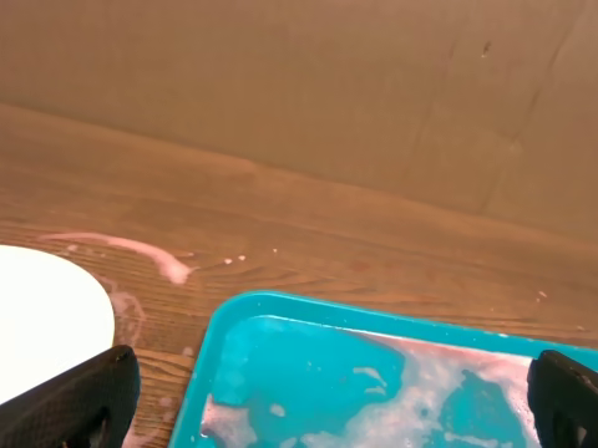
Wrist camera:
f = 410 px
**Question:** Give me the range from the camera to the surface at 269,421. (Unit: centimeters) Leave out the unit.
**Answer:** 26.0

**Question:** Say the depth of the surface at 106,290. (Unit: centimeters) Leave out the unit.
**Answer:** 33.3

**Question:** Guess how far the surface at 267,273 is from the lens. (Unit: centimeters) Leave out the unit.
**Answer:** 39.3

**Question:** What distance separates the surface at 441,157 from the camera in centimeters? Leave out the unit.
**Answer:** 60.3

